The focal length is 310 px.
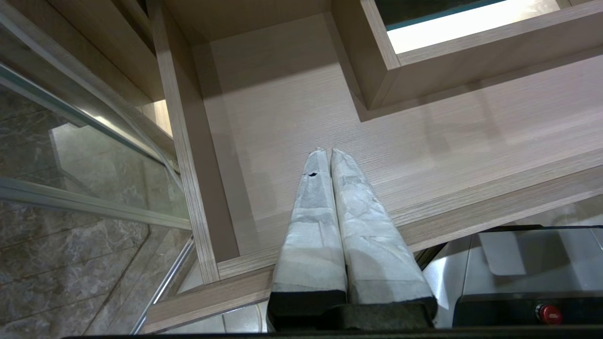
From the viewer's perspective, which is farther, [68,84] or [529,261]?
[529,261]

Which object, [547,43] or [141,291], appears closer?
[547,43]

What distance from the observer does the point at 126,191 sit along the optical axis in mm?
425

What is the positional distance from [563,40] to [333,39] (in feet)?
1.092

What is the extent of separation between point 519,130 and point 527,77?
0.098 metres

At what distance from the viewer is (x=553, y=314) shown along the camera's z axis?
428 mm

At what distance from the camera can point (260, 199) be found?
446mm

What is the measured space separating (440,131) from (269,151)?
26.7 centimetres

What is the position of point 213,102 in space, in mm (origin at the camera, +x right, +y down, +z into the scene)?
(-141, -118, 482)

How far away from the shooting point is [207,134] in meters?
0.446

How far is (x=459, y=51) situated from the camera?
0.375 m

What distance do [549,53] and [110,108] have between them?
660 mm

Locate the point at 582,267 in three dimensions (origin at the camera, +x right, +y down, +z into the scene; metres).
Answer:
(0.405, 0.130, 0.445)

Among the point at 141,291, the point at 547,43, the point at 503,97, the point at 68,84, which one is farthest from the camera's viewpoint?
the point at 141,291

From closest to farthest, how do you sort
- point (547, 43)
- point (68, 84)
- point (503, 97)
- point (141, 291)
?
1. point (68, 84)
2. point (547, 43)
3. point (503, 97)
4. point (141, 291)

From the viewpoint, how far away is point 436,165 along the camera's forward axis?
46.2 centimetres

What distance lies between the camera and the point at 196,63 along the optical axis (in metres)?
0.498

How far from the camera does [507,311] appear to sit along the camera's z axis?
433mm

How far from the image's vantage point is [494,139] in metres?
0.473

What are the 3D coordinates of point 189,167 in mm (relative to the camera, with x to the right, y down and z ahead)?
(-123, -10, 332)

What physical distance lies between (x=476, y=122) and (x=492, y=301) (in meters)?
0.268

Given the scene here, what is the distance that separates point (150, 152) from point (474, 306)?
57.7cm

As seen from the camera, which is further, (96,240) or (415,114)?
(96,240)
